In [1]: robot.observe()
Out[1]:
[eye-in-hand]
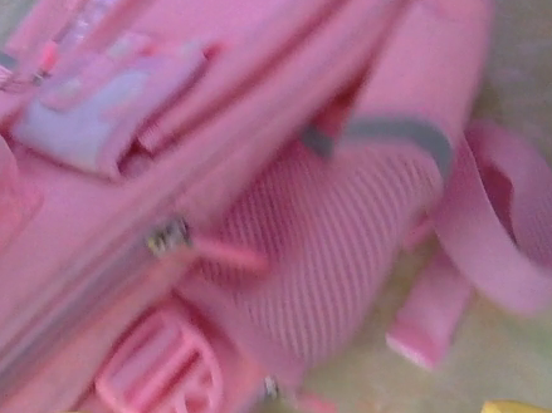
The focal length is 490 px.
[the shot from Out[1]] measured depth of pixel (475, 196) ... 181 millimeters
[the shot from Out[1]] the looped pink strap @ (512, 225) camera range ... 186 millimeters
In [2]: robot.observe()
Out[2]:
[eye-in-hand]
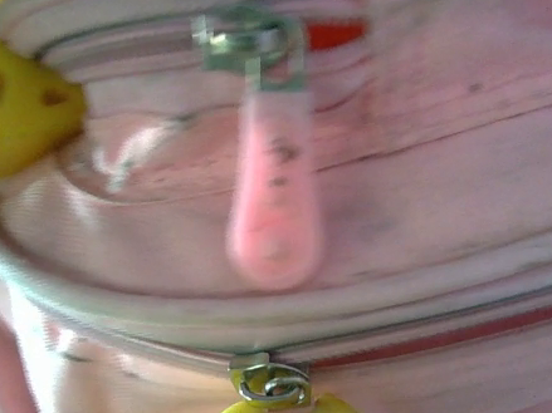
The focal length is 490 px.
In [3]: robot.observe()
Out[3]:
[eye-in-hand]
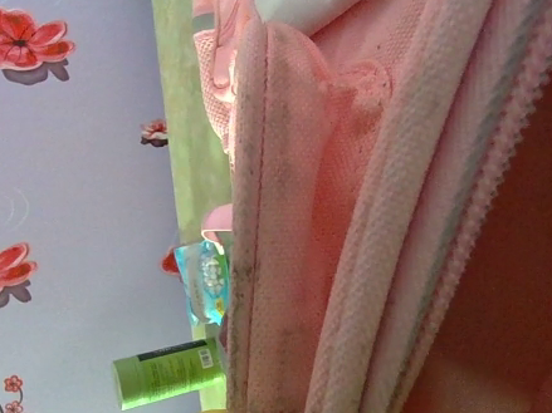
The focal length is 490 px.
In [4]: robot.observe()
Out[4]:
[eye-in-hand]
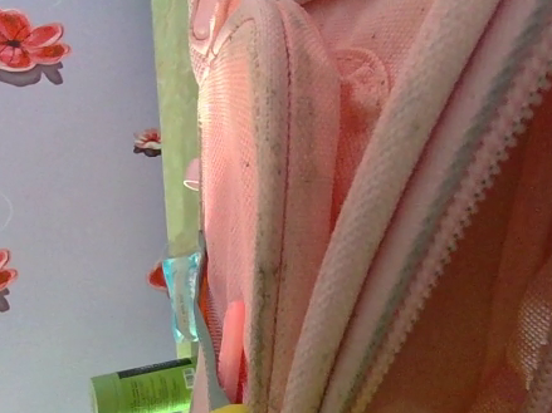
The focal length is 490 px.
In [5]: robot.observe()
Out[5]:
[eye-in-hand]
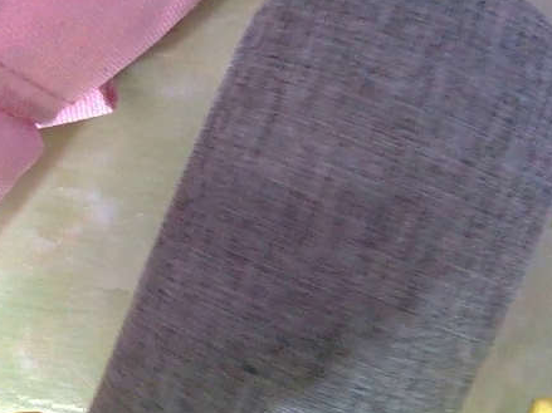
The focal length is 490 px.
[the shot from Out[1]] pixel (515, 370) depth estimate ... 189 millimeters
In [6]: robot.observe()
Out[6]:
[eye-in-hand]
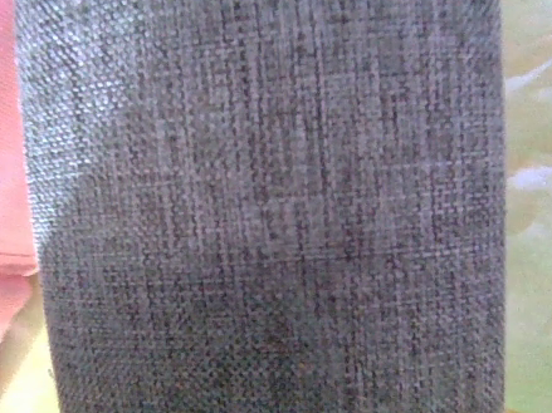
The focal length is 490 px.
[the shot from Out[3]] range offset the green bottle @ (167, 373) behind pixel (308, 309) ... 406 millimeters
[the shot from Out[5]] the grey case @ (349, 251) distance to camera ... 73 millimeters
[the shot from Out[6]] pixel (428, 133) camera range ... 56 millimeters
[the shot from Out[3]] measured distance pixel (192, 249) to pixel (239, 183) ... 448 millimeters
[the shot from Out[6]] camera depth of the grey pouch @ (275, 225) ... 56 millimeters
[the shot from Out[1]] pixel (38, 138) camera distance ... 191 millimeters
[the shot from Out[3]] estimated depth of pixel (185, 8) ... 484 millimeters
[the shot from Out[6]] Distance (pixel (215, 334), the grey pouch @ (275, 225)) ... 15 millimeters
